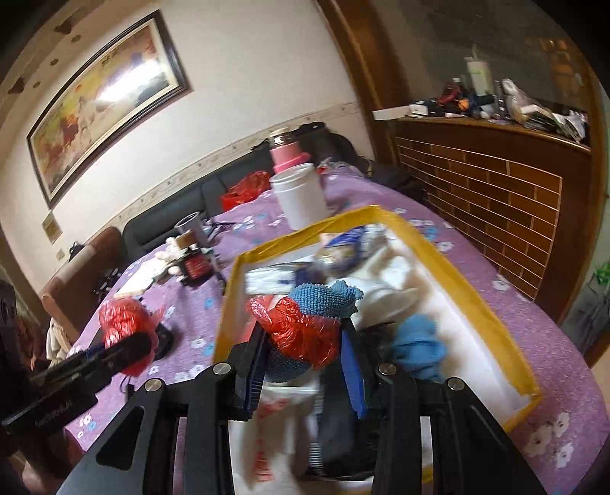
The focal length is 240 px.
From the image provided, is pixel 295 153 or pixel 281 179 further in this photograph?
pixel 295 153

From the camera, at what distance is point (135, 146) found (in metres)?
1.341

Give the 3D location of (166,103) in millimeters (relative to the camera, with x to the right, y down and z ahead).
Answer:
(-1023, -1203, 1247)

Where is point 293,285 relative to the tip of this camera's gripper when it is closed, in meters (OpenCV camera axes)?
(-0.008, -0.016, 0.081)

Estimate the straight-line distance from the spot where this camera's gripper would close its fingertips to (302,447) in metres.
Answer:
0.100

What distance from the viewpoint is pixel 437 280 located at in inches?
8.43

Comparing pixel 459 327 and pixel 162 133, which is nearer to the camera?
pixel 459 327

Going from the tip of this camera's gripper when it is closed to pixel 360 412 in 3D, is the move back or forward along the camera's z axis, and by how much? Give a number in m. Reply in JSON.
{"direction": "back", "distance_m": 0.064}

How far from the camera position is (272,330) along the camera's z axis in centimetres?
10.5

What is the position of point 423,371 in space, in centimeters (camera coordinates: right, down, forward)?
(8.1, 7.2, 12.8)

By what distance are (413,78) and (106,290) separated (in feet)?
7.703

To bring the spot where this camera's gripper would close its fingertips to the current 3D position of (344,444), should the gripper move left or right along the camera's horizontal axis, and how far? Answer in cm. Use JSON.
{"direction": "right", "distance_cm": 2.5}

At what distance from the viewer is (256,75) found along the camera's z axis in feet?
4.252

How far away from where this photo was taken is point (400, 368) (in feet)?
0.254

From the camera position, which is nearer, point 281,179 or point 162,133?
point 281,179

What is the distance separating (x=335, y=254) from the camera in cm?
21.3

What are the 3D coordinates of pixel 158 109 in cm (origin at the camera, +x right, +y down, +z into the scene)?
(-108.4, -116.7, 125.2)

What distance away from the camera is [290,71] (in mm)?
1315

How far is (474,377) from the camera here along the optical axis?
0.127 m

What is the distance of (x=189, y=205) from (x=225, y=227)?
41.72 inches

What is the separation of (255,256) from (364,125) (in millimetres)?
1738

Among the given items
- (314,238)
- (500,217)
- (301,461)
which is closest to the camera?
(301,461)

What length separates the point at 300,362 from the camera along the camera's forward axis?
0.342ft

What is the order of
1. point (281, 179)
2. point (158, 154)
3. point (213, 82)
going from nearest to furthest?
point (281, 179) → point (213, 82) → point (158, 154)

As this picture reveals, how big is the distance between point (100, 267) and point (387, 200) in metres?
1.876

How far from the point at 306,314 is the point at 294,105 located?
181.0 centimetres

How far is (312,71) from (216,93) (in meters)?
0.742
